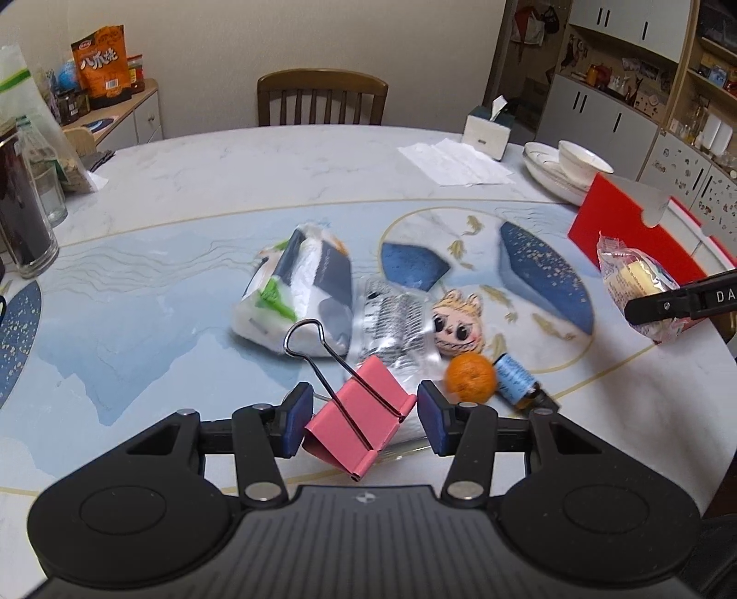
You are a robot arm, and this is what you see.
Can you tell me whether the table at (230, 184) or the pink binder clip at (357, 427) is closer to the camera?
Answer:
the pink binder clip
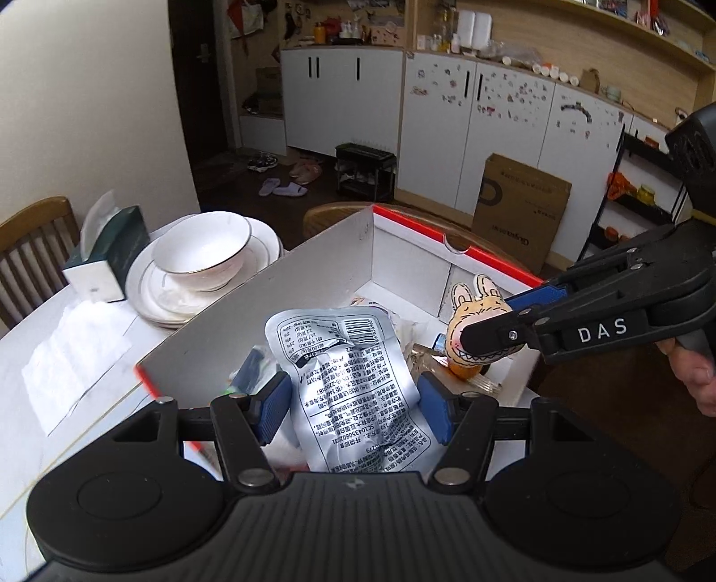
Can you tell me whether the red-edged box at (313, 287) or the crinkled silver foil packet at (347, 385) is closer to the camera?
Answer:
the crinkled silver foil packet
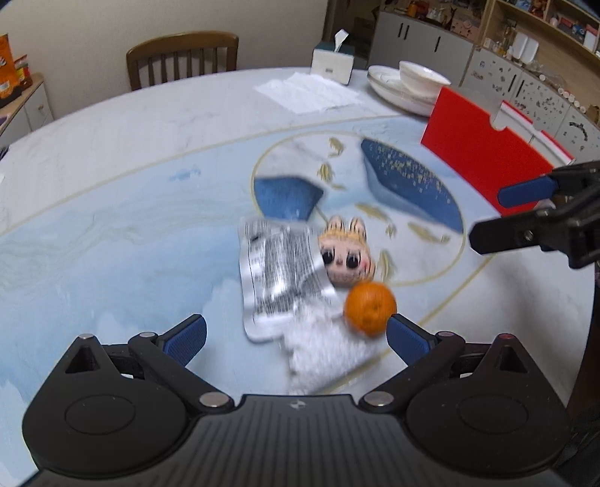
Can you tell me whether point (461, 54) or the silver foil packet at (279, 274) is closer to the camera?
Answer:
the silver foil packet at (279, 274)
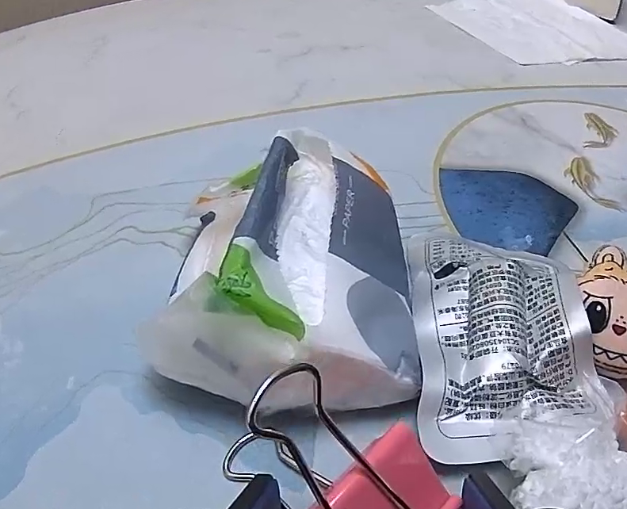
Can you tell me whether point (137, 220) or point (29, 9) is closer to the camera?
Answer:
point (137, 220)
